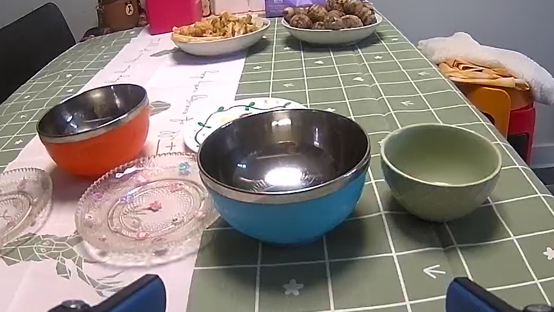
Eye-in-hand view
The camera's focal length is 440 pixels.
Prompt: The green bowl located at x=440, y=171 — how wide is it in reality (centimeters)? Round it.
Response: 9 centimeters

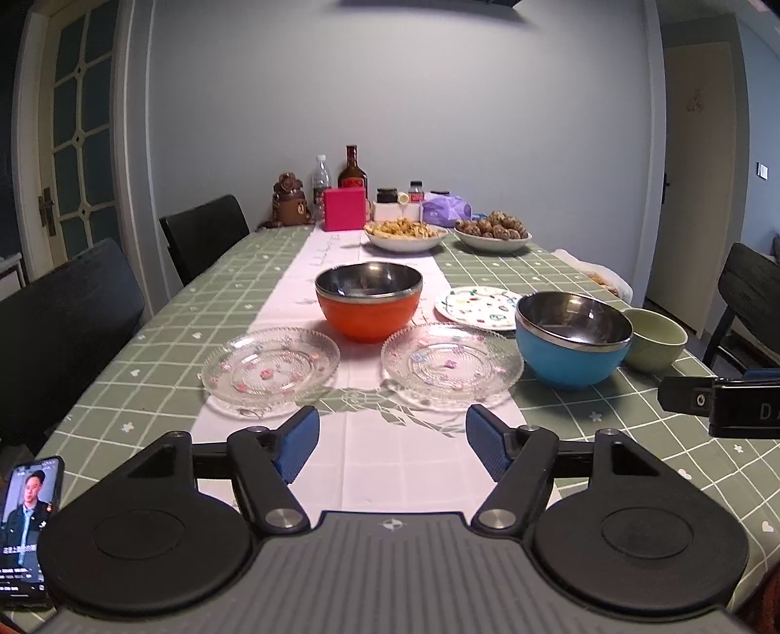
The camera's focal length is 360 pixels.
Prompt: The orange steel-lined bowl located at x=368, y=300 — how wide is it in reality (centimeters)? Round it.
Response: 11 centimeters

